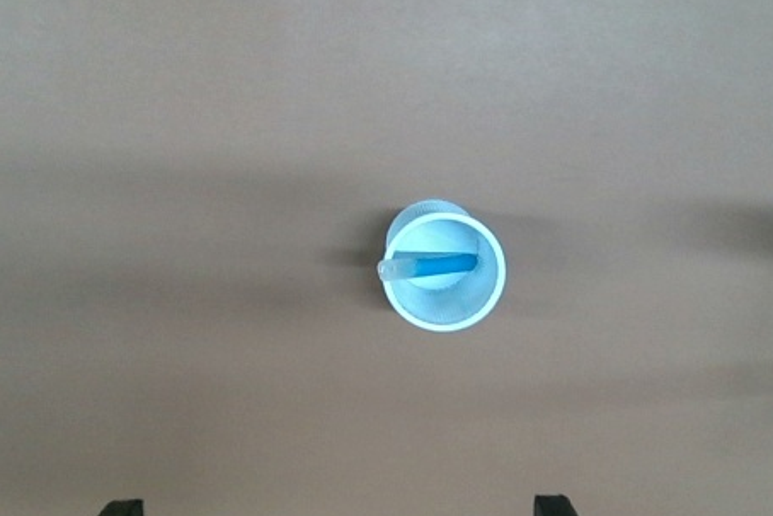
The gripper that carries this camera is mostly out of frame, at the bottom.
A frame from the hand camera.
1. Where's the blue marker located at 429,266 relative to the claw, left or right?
right
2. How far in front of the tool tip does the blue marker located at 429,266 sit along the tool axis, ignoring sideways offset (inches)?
15.8 in
